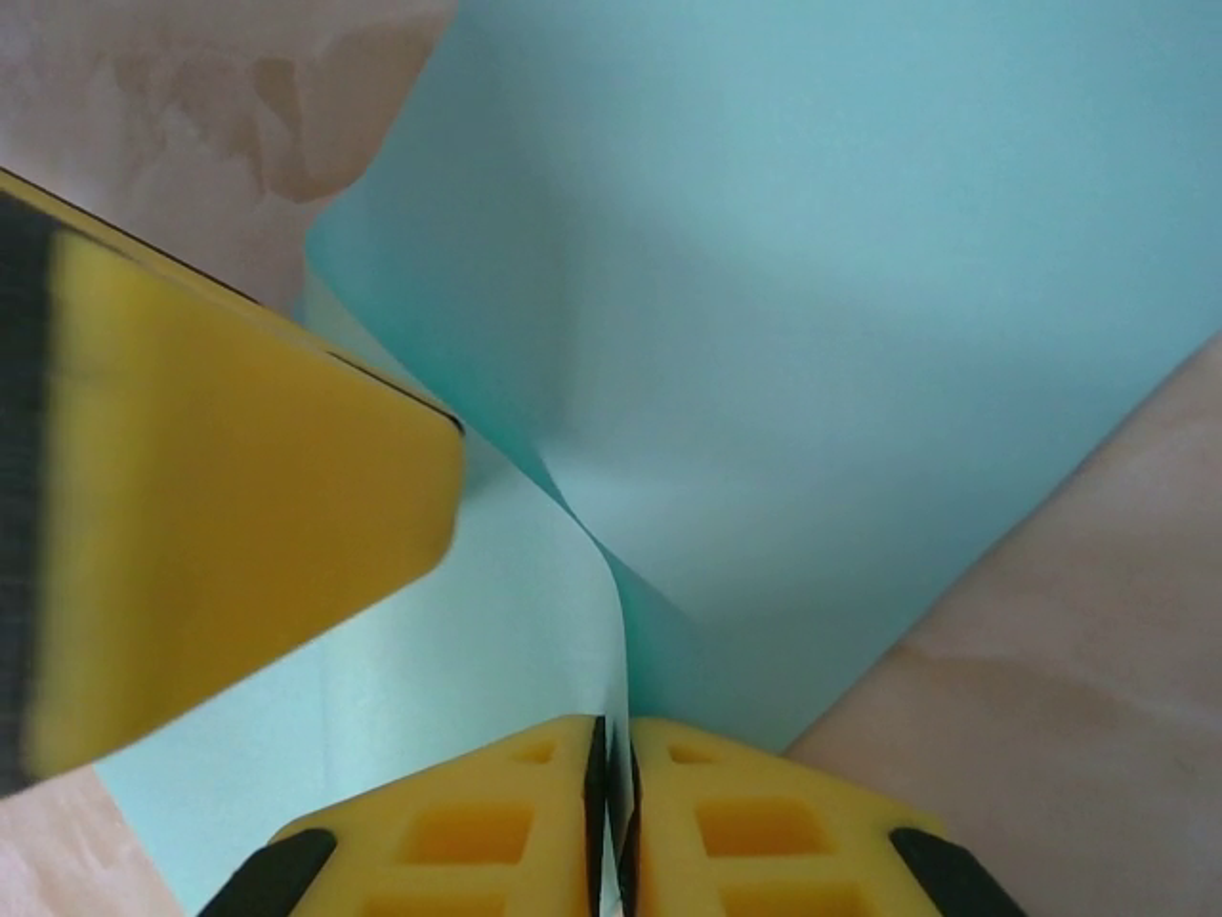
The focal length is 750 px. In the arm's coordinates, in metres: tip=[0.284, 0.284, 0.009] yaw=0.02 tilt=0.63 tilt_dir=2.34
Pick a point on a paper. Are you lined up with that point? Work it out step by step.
Paper: at (795, 285)
Where the gripper would land, going straight down: (620, 747)
Gap right in the image ≈ 0.022 m
Gap up in the image ≈ 0.056 m
Image right, in the arm's axes = (cos(yaw), sin(yaw)) = (cos(0.02), sin(0.02)) = (1.000, 0.020)
Image up, in the arm's axes = (-sin(yaw), cos(yaw)) = (-0.020, 1.000)
Move = gap right × image right + gap up × image up = 0.022 × (1.000, 0.020) + 0.056 × (-0.020, 1.000) = (0.021, 0.056) m
Target = tip + move = (0.284, 0.284) + (0.021, 0.056) = (0.305, 0.340) m
Length of the move = √(0.021² + 0.056²) = 0.060 m
Lined up (within 0.02 m)? 0.060 ≥ 0.02, so no
